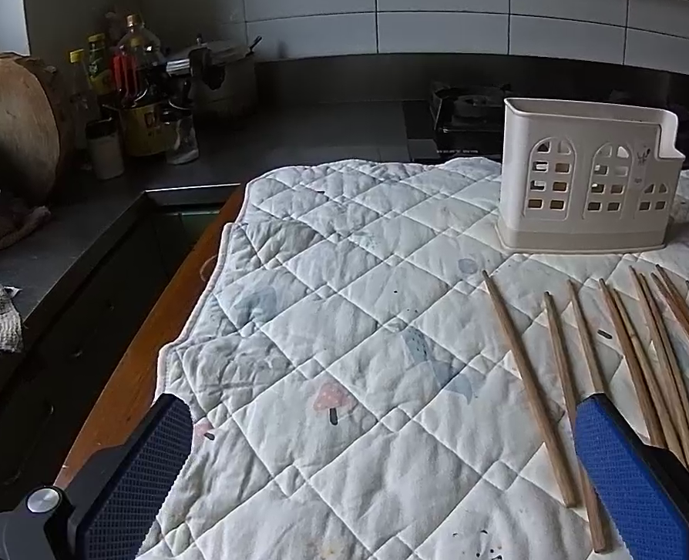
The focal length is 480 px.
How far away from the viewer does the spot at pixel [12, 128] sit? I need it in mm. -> 635 millimeters
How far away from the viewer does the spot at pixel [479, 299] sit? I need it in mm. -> 395 millimeters
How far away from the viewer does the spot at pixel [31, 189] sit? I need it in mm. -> 699 millimeters
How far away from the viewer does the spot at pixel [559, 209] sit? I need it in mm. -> 425 millimeters
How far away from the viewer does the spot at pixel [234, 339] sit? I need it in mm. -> 378 millimeters
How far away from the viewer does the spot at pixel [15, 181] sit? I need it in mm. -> 693 millimeters
